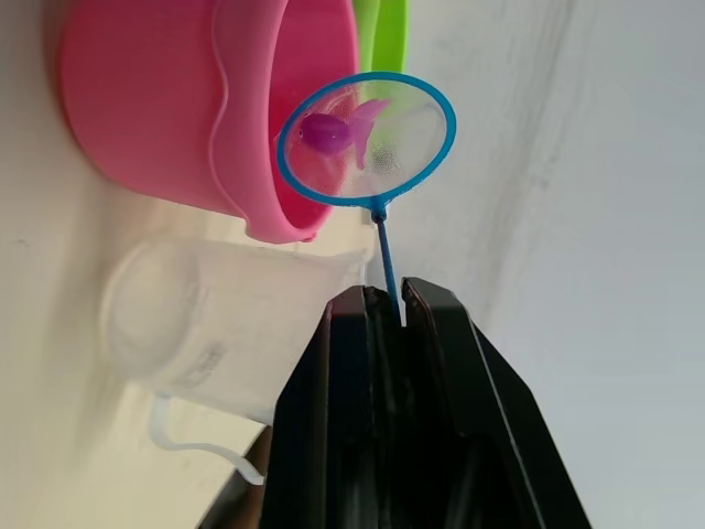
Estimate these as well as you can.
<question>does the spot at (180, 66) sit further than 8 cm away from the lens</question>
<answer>Yes</answer>
